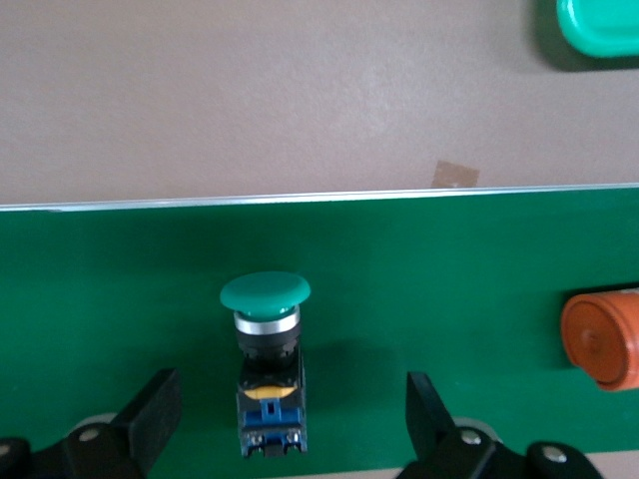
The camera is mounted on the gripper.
Query: Ignoring left-right and up-down, how far ahead of the fingers along the gripper's axis is the green-capped button @ (265, 294) in cm? Number only.
Result: 0.8
Query: Would the green tray @ (446, 286) remain out ahead of the end effector after it moves 2 cm forward? True or false?
Result: True
Query: In image terms, is the green tray @ (446, 286) left of the end effector? True or false?
Result: False
Query: Side of the green-capped button @ (265, 294) with respect to the end effector: left or right?
Result: left
Query: How far should the fingers shift up or down, in the wrist frame, to be in line with the green-capped button @ (265, 294) in cm?
Result: up by 3.6
